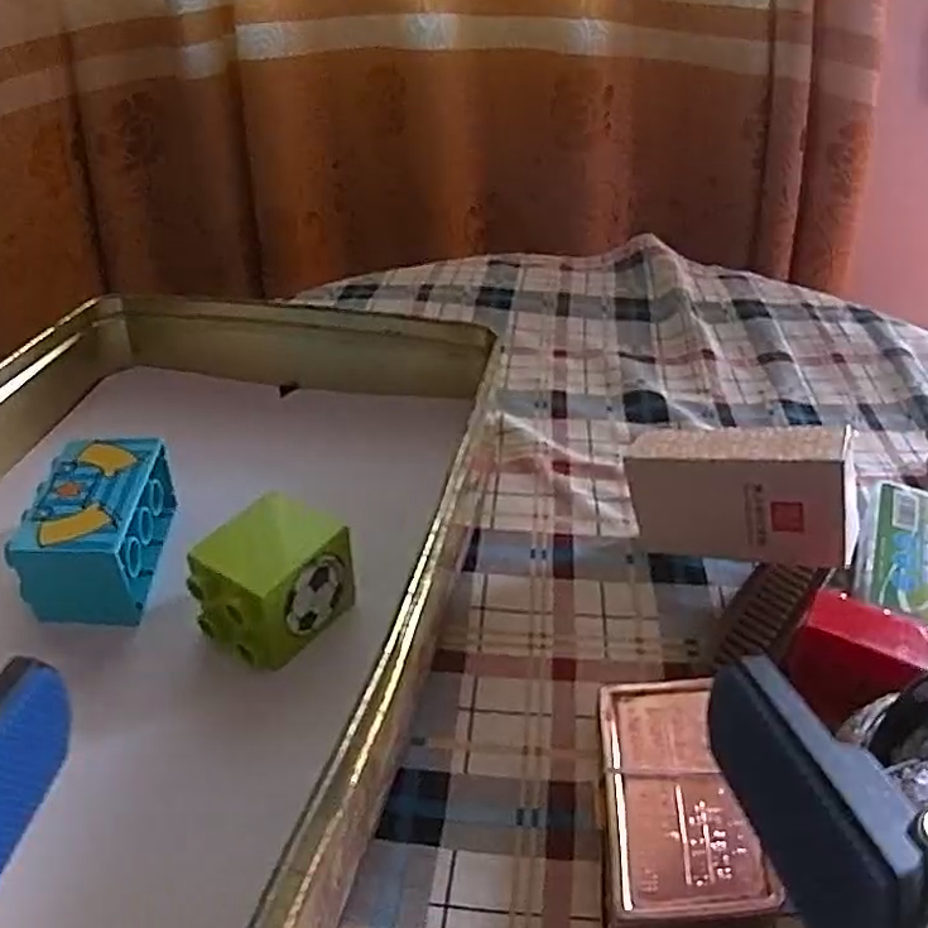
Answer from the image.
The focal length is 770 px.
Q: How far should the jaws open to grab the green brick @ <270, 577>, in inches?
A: Close to 2.0 inches.
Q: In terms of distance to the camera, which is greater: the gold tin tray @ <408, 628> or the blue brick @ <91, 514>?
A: The blue brick, it's more distant.
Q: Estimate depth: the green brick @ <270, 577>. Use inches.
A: About 8.2 inches.
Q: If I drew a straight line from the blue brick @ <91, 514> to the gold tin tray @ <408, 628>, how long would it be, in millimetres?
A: Straight line: 113 millimetres.
